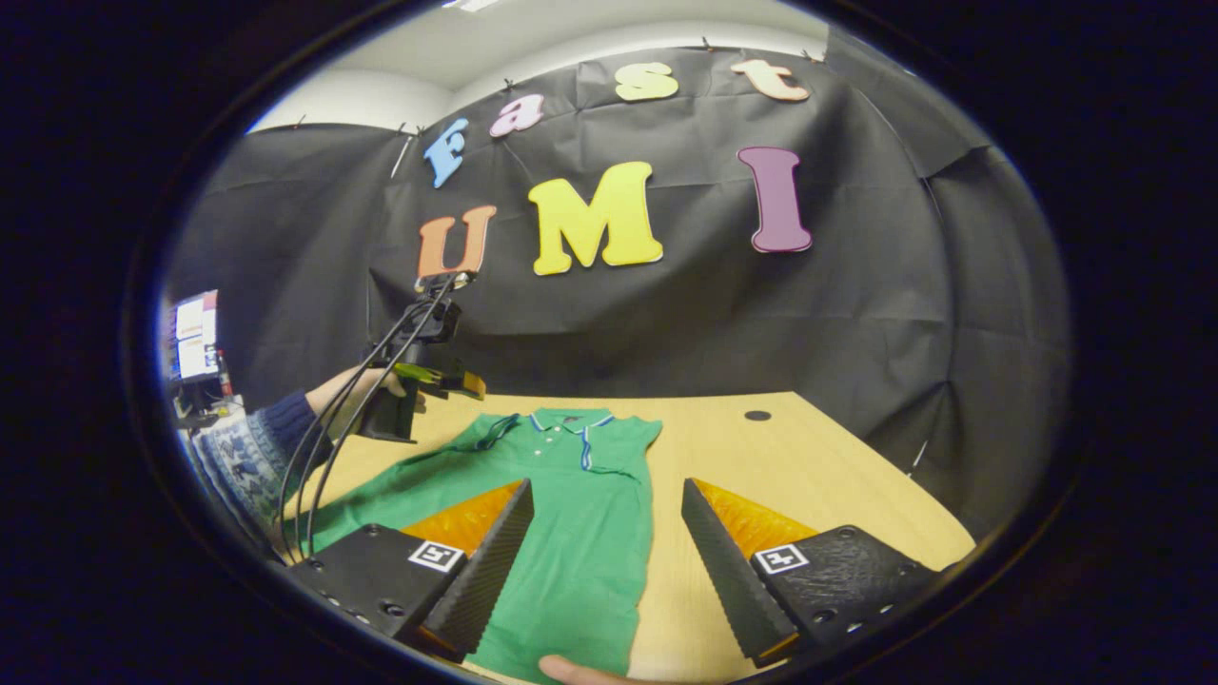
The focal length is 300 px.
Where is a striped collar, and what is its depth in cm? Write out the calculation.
Location: (547, 420)
Opposite edges: (530, 420), (610, 421)
Size in pixels = √((610 - 530)² + (421 - 420)²) = 80 px
Physical size ≈ 16.1 cm
Depth = focal length · physical size / size in pixels = 300 · 16.1 / 80 = 60.4 cm
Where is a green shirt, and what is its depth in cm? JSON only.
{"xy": [581, 474], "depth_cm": 39.2}
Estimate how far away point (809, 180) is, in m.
0.483
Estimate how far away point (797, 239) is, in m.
0.540
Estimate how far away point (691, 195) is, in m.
0.602
